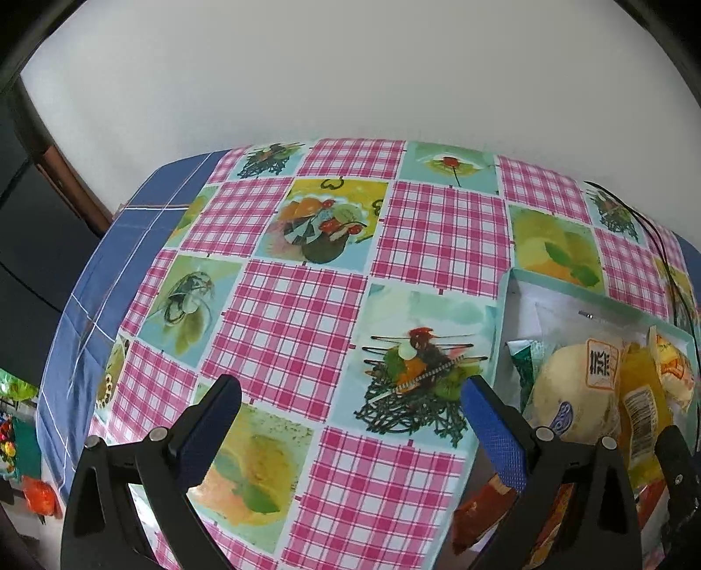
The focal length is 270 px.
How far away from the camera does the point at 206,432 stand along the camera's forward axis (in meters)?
0.07

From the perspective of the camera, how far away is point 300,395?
0.620 feet

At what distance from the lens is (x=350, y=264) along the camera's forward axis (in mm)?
233

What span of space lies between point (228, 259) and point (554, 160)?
1.399 feet

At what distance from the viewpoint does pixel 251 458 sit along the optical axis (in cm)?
16.9

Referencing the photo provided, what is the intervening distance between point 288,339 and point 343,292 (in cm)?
5.9

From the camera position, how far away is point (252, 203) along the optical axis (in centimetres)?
29.7

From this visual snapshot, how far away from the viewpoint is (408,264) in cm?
22.3

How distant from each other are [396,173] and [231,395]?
0.898ft

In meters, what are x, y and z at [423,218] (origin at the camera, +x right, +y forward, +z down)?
(0.070, 0.240, -0.078)

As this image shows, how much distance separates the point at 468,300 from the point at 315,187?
0.20 meters

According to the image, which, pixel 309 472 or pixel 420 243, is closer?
pixel 309 472

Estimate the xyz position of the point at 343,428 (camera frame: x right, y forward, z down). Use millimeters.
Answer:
(-4, 173, 89)

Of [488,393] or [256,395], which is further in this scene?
[256,395]

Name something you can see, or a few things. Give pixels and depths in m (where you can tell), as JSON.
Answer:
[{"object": "patterned pink-check tablecloth", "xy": [307, 307], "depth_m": 0.222}, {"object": "box", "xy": [508, 303]}, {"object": "bun", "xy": [574, 386]}]

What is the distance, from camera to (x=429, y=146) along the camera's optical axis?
0.951ft

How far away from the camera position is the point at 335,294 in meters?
0.22

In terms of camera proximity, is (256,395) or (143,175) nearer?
(256,395)
